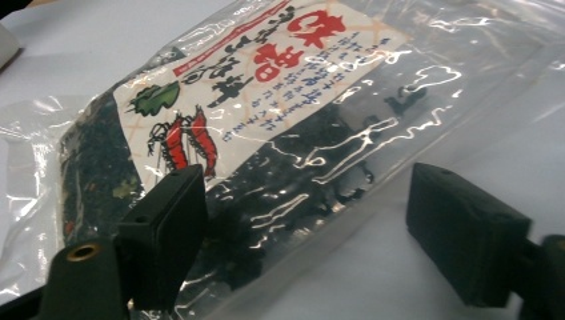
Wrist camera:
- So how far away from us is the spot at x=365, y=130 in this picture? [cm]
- 10.2 centimetres
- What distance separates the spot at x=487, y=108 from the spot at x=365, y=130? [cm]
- 5.2 centimetres
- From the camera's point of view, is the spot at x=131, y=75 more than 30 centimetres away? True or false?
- false
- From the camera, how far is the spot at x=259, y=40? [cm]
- 14.7 centimetres
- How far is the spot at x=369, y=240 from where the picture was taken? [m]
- 0.107 metres
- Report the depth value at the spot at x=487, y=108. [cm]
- 11.2 centimetres
